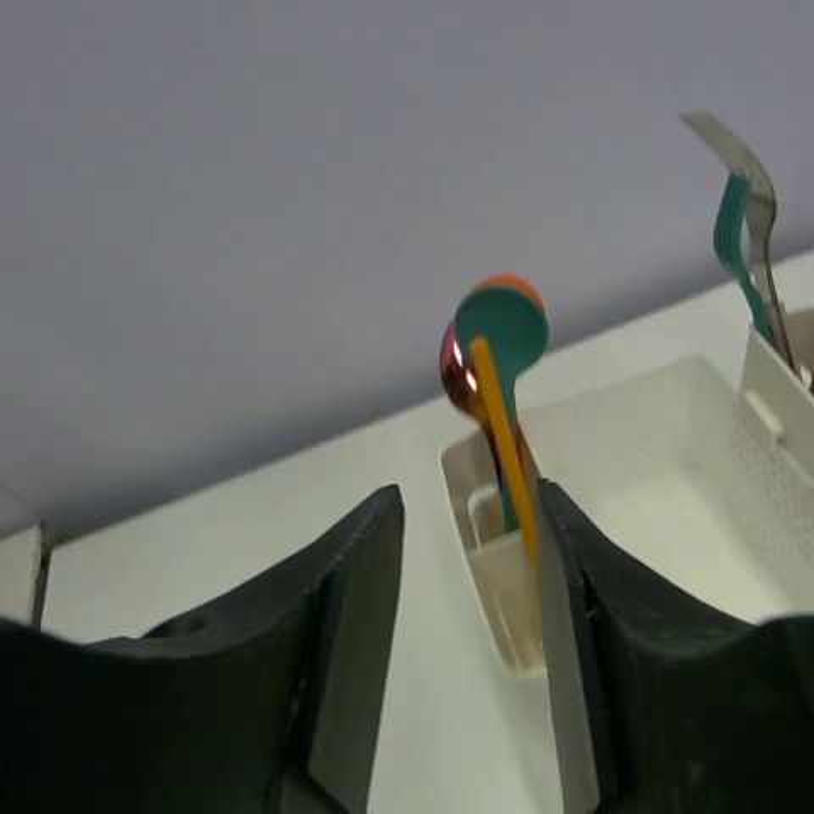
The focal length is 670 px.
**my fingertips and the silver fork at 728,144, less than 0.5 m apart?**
yes

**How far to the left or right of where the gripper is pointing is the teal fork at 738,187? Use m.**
right: 0.112 m

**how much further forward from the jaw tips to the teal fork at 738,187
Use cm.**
17.6 cm

